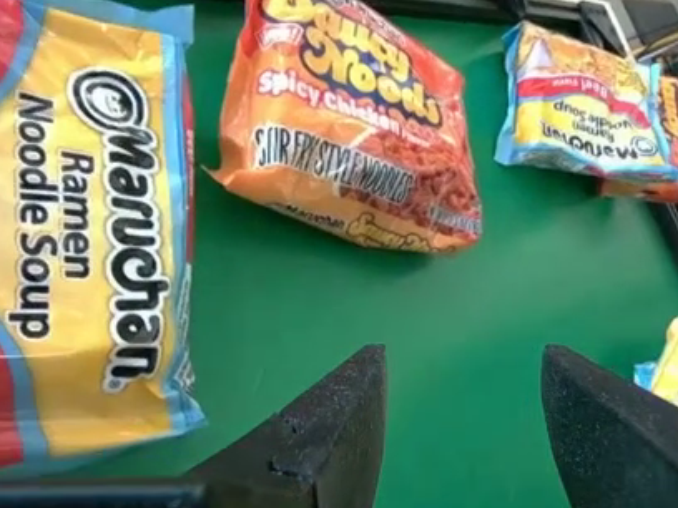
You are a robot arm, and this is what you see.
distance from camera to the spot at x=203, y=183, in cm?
21.6 centimeters
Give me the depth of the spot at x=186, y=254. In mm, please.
175 millimeters
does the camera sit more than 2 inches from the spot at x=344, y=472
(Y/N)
Y
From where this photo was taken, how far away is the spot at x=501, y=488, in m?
0.250 meters
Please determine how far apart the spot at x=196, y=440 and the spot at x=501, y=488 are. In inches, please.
6.0 inches
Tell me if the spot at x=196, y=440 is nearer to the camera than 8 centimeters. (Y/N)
N
